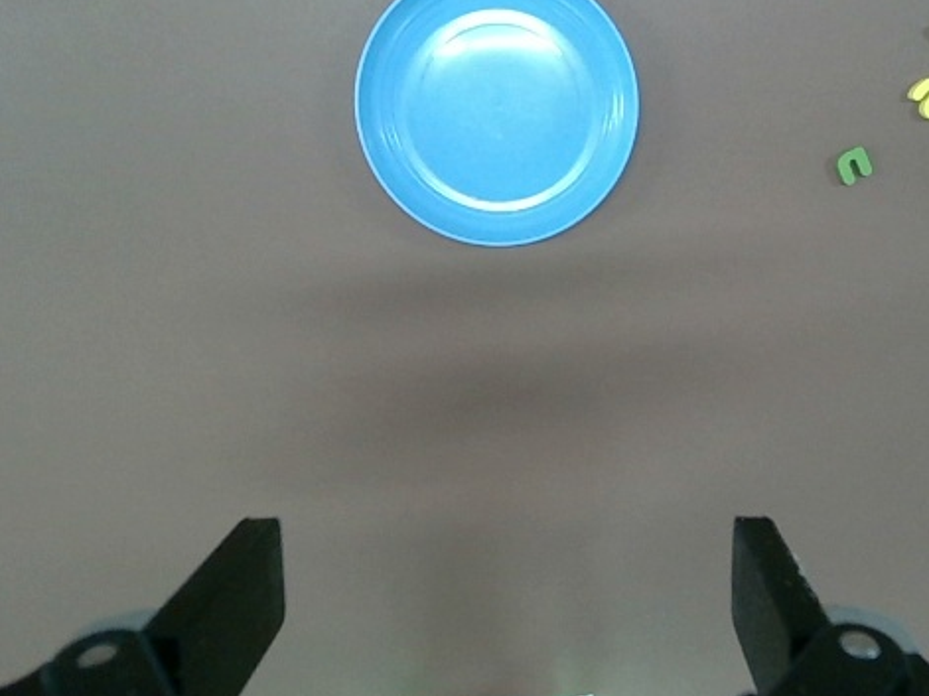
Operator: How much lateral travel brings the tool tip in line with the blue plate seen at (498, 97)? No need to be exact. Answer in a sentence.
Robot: That's 3 centimetres left.
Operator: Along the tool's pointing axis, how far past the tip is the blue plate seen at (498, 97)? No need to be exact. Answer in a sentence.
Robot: I'd say 40 centimetres.
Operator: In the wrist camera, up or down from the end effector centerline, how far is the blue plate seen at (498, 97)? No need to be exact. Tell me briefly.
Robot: 13 centimetres up in the wrist view.
